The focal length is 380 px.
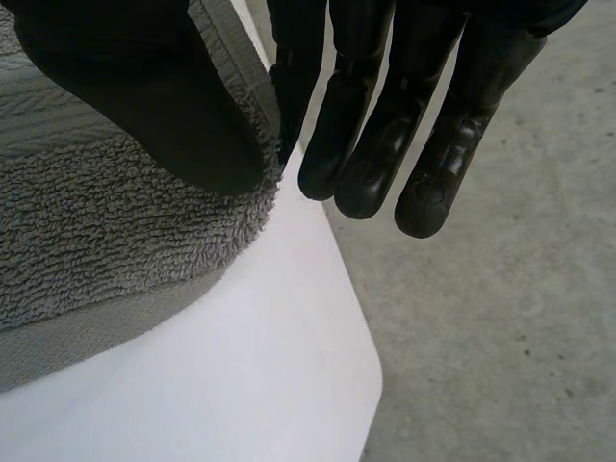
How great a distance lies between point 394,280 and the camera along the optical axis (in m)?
0.574

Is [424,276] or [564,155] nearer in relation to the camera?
[564,155]

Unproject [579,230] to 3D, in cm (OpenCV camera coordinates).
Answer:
(34.3, 0.3, 46.8)

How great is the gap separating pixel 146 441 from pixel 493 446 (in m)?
0.557

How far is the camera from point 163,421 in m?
0.240

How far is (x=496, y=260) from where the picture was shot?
0.513 m

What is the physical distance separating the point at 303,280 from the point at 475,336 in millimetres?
279

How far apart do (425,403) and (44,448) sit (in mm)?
554

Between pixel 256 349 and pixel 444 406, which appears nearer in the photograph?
pixel 256 349

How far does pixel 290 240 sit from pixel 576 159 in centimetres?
35.8

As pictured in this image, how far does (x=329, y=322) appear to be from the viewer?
49.0cm

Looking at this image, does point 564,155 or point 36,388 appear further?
point 564,155

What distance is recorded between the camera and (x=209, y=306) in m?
0.306

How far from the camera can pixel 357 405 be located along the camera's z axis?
49.6 centimetres

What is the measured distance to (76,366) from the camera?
204 mm

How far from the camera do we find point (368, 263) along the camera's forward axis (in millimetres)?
584

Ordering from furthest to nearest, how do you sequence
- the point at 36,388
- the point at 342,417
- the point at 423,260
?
1. the point at 423,260
2. the point at 342,417
3. the point at 36,388

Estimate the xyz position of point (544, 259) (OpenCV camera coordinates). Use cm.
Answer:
(31.2, 4.1, 49.0)

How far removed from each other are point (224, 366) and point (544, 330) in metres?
0.442

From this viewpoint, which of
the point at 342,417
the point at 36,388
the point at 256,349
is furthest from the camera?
the point at 342,417

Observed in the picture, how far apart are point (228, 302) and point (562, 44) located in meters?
0.468

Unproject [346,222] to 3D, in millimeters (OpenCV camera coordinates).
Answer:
(63, -8, 582)

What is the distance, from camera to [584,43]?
0.426 meters
